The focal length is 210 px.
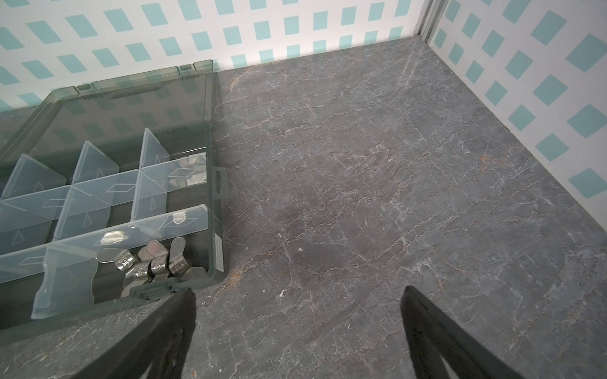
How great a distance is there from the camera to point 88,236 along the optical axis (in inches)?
8.10

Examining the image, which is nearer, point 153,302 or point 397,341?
point 397,341

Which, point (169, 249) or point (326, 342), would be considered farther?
point (169, 249)

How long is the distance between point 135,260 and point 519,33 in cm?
60.4

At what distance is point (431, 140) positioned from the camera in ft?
1.044

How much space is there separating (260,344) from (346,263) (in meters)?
0.114

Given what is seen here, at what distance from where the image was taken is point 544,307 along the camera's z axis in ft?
0.690

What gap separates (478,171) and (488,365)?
0.309 m

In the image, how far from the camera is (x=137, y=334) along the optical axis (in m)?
0.067

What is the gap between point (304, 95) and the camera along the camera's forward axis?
37.9 cm

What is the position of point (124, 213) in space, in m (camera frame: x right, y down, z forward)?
(-0.226, 0.039, 0.276)

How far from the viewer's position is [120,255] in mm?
233

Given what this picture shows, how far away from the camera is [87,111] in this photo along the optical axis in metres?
0.383

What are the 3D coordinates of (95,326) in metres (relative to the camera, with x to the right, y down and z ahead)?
(-0.208, 0.140, 0.218)

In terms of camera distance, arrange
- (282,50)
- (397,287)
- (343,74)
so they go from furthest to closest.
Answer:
(282,50)
(343,74)
(397,287)

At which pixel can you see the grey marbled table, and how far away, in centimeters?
[360,164], 30.3 centimeters

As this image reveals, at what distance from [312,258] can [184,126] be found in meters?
0.234

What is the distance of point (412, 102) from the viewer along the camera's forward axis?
0.359 metres
